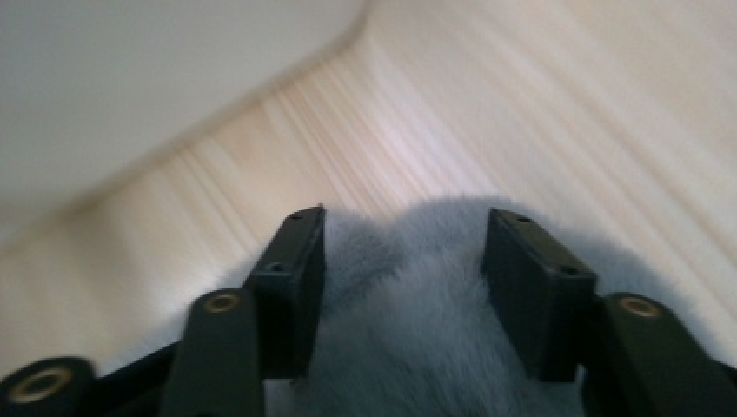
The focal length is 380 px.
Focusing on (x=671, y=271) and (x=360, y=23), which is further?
(x=360, y=23)

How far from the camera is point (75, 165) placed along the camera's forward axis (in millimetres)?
140

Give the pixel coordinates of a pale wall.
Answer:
(131,79)

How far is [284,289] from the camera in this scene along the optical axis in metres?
0.071

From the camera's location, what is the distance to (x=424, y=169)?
0.156m

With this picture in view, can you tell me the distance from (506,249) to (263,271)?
0.192 feet

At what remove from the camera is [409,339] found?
0.387ft

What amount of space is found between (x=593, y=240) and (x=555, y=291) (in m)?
0.091

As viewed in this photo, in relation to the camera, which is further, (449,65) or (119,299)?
(449,65)

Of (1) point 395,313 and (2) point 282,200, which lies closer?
(1) point 395,313

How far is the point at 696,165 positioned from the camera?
0.151 meters

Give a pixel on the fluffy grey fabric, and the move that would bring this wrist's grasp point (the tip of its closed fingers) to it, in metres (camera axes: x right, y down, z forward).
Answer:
[409,348], offset (0.004, 0.037, 0.004)

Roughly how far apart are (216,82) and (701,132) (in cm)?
19.8

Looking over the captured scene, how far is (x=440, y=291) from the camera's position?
4.86 inches

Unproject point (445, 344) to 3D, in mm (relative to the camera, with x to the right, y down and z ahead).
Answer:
(24, 41, 114)

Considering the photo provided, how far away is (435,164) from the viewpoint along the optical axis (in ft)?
0.515

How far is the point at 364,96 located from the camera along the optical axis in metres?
0.167

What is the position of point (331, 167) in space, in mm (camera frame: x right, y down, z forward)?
(-15, -17, 159)

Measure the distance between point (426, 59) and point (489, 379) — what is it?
13.3cm
